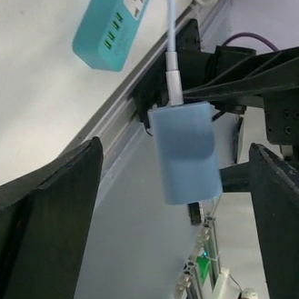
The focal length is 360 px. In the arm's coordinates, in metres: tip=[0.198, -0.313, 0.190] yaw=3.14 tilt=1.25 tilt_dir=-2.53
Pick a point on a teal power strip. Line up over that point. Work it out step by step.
Teal power strip: pixel (120, 0)
Spot straight below the gripper: (174, 149)
Offset right in the image ≈ 0.185 m (measured parallel to the ground, though from here the point appears left of the landing spot)
Offset up in the image ≈ 0.057 m
Image right, in the arm's axes = (cos(yaw), sin(yaw)) = (cos(3.14), sin(3.14)) = (-1.000, 0.002)
Image up, in the arm's axes = (-sin(yaw), cos(yaw)) = (-0.002, -1.000)
Move = offset right * image right + offset up * image up = 0.185 * (-1.000, 0.002) + 0.057 * (-0.002, -1.000) = (-0.185, -0.057) m
Target = tip + move = (0.198, -0.313) + (-0.185, -0.057) = (0.013, -0.370) m
Length of the move = sqrt((-0.185)^2 + (-0.057)^2) = 0.194 m
Lined up to begin with (within 0.02 m)? 0.194 >= 0.02, so no
